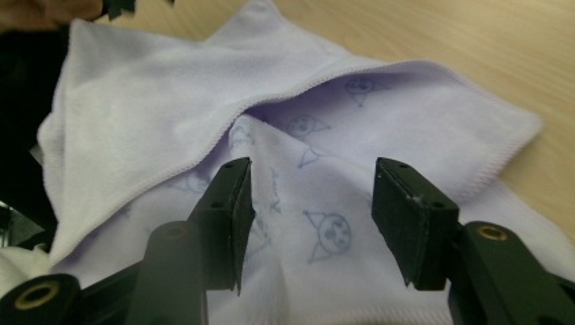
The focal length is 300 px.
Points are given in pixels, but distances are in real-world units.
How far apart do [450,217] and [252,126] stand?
134 millimetres

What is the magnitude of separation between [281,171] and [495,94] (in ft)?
0.467

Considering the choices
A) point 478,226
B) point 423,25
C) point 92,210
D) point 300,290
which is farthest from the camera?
point 423,25

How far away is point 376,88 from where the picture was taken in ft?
0.669

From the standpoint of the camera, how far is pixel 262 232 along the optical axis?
0.489 feet

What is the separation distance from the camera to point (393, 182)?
0.086 meters

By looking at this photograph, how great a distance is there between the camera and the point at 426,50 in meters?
0.219

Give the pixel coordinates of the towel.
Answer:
[205, 110]

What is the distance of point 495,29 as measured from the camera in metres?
0.215

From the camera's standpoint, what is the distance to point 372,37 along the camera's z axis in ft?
0.805

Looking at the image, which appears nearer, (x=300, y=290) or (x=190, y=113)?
(x=300, y=290)

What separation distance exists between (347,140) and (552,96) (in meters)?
0.121

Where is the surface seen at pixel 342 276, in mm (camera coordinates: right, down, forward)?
(24, 50, 127)

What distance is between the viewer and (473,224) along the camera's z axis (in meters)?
0.068

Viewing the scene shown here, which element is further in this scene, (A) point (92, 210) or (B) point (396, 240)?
(A) point (92, 210)

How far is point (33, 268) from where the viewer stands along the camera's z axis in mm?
268

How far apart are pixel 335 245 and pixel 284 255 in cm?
2.5

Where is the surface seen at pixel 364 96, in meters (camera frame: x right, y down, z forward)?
(0.053, -0.045, 0.204)
